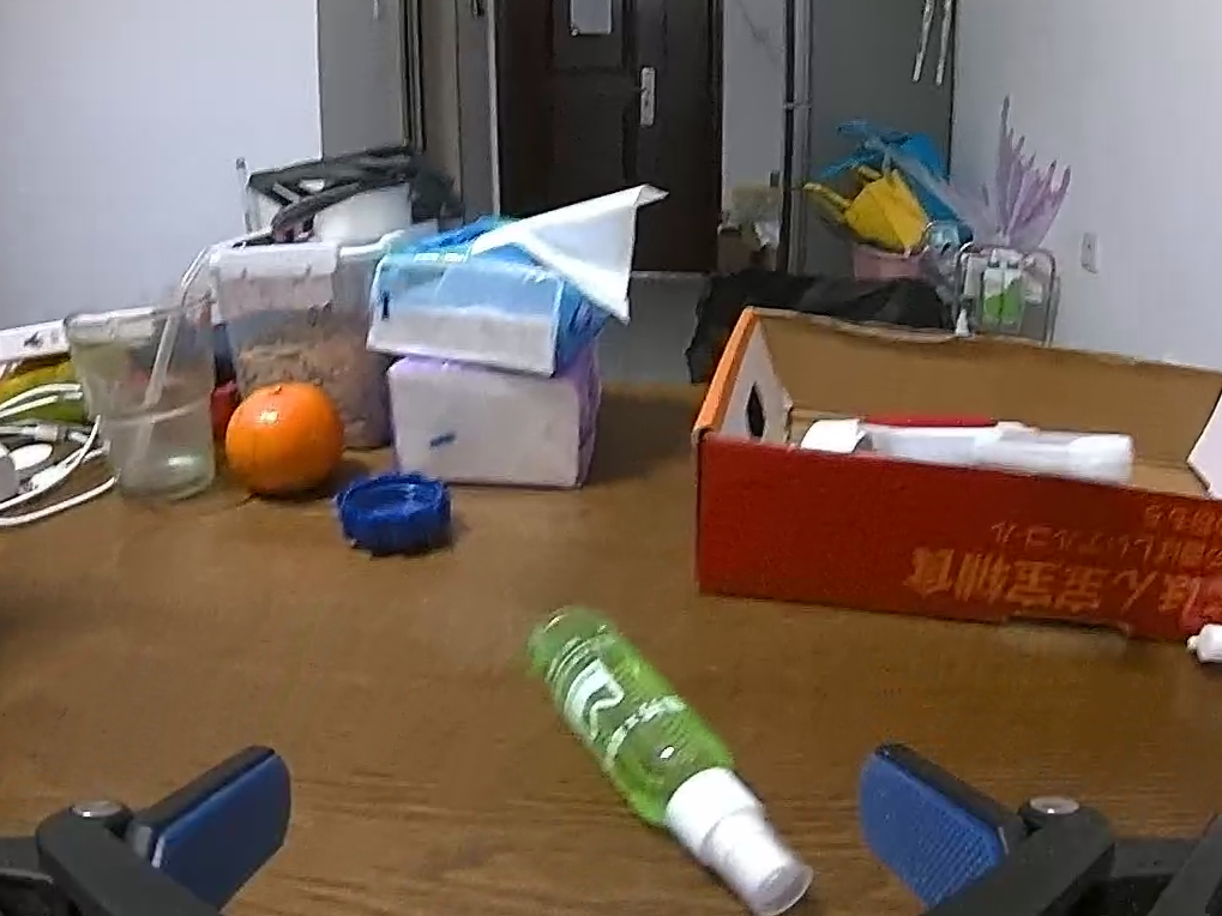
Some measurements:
Could you figure out which of the blue lid at (393,511) and the red cardboard box at (1039,562) is farther away?
The blue lid
What would you say the width of the blue lid at (393,511) is, in cm?
5.3 cm
Find the depth of the green spray bottle at (655,748). Answer in cm.
24.7 cm
